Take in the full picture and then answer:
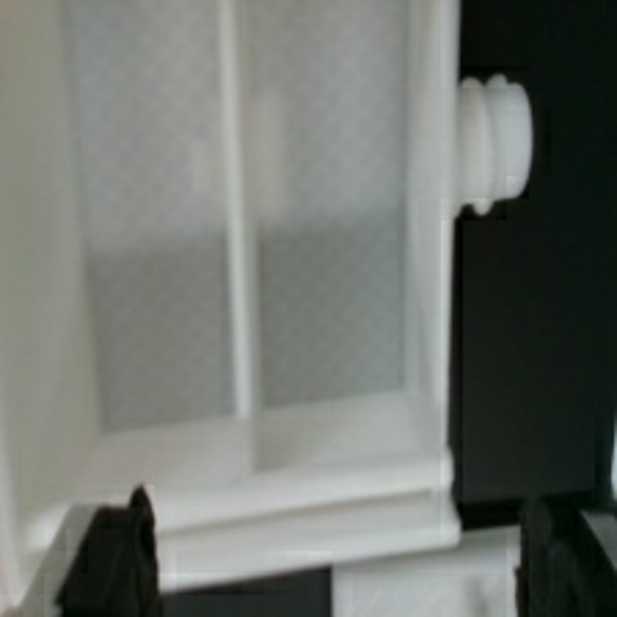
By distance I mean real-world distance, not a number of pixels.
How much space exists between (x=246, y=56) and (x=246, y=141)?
0.057 ft

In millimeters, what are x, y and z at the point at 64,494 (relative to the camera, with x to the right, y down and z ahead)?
(-83, 36, 147)

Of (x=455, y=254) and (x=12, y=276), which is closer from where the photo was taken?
(x=12, y=276)

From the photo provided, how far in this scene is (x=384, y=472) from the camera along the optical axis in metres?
0.130

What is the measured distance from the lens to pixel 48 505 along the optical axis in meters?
0.137

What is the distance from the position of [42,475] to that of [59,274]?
0.038m

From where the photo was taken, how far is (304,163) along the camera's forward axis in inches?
6.61

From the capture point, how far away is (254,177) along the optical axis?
0.168 meters

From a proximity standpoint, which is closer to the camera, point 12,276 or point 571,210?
point 12,276

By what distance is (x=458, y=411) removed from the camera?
186mm

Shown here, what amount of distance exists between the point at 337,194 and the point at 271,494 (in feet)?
0.238

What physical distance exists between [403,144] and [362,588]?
0.341 ft

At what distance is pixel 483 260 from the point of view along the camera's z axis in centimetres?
17.6

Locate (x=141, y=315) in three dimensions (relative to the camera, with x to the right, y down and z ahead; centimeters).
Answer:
(-6.8, 0.3, 17.2)

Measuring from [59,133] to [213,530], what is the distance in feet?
0.311

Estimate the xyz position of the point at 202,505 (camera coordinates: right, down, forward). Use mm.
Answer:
(-33, 34, 130)

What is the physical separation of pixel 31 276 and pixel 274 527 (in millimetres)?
85

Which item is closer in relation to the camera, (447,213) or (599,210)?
(447,213)

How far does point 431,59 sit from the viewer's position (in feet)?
0.534

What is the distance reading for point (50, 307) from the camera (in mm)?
143

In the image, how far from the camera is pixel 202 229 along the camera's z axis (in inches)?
6.65
